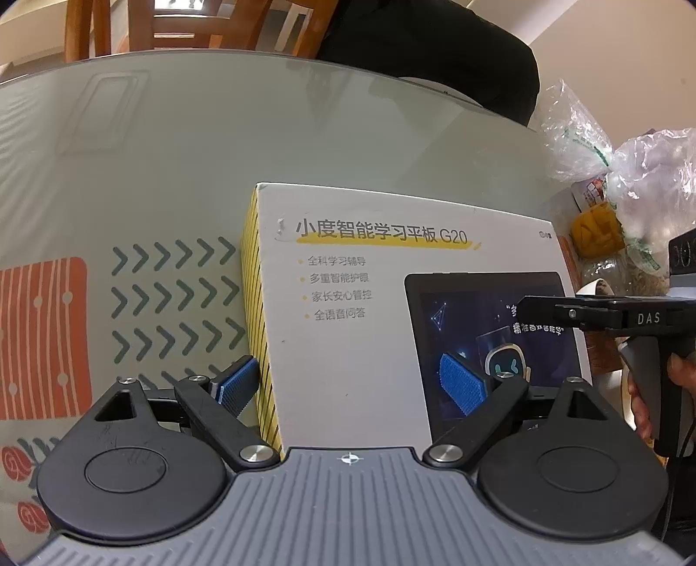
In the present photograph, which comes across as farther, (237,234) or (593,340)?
(593,340)

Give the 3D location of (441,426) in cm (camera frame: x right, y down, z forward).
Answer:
(4.4, 7.2, 14.4)

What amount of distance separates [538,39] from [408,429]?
98.6cm

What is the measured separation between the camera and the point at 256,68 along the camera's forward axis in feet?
0.88

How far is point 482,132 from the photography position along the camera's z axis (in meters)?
0.41

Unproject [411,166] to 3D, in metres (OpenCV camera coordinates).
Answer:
(0.059, -0.114, 0.307)

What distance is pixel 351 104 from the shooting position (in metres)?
0.30

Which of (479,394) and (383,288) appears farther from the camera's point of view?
(383,288)

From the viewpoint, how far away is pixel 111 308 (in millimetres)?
155

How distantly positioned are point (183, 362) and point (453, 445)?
161 mm

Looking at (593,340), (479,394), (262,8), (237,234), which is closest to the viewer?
(479,394)

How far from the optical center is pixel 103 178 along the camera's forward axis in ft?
0.57

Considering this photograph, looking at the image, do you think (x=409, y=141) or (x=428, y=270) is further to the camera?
(x=409, y=141)

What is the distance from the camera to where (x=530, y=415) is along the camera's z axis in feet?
0.28

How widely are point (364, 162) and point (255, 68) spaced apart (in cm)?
15.4

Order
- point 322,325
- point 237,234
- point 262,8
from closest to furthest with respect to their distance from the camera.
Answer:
point 322,325 < point 237,234 < point 262,8

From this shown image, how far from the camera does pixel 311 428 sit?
0.12m

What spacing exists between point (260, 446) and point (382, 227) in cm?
12.8

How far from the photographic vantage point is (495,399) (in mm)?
81

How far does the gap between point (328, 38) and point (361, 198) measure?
0.36 meters

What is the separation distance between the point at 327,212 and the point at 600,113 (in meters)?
0.78

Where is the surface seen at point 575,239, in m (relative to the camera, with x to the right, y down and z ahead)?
(0.350, -0.063, 0.418)

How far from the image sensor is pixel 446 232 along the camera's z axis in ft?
0.60
